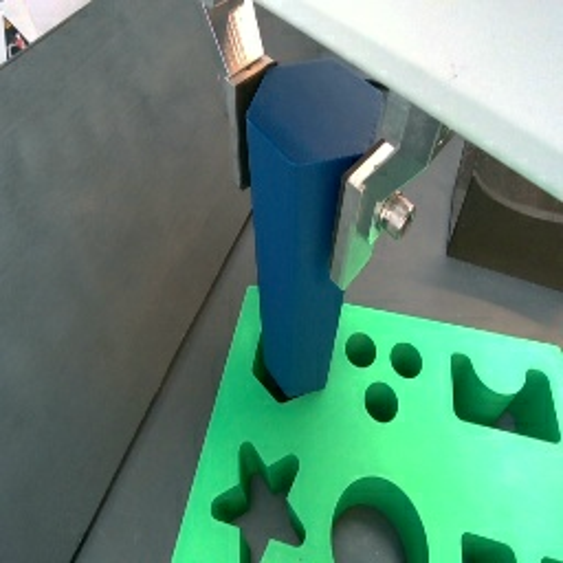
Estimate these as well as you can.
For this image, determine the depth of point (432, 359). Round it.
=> 0.24 m.
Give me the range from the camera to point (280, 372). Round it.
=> 0.22 m.
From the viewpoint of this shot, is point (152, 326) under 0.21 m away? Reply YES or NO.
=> NO.
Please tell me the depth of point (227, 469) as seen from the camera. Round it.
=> 0.21 m.
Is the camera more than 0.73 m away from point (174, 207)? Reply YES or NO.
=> NO.
